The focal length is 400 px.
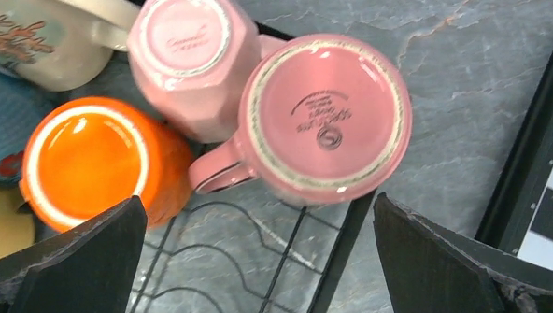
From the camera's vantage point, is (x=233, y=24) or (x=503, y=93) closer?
(x=233, y=24)

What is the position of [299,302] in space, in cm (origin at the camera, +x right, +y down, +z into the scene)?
(1.8, 11.5, 31.9)

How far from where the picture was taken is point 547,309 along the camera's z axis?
0.197ft

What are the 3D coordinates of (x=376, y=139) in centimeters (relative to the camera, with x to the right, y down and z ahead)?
(4.8, -0.8, 19.5)

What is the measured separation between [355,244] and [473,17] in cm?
22.1

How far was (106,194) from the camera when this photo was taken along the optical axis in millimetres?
224

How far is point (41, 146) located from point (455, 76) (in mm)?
317

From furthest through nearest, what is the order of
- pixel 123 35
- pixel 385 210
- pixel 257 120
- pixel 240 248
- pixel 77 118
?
pixel 240 248 > pixel 123 35 > pixel 77 118 > pixel 257 120 > pixel 385 210

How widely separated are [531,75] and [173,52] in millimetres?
305

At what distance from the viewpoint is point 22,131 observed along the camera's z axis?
0.272 meters

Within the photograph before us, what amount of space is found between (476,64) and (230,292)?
28.1cm

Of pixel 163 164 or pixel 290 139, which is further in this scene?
pixel 163 164

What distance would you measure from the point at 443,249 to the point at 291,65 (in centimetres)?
12.8

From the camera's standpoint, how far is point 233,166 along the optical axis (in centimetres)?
22.5

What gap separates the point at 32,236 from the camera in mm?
300

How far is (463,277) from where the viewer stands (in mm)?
84

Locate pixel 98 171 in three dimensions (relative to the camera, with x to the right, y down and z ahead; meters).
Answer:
(-0.102, 0.009, 0.226)

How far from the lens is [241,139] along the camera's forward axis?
0.201 meters

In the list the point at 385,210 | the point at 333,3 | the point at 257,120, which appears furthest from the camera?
the point at 333,3

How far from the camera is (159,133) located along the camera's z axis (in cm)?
23.8

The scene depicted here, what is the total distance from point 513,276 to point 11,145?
295 mm

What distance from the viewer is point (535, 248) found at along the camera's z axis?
11.53 inches

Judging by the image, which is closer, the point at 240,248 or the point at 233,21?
the point at 233,21
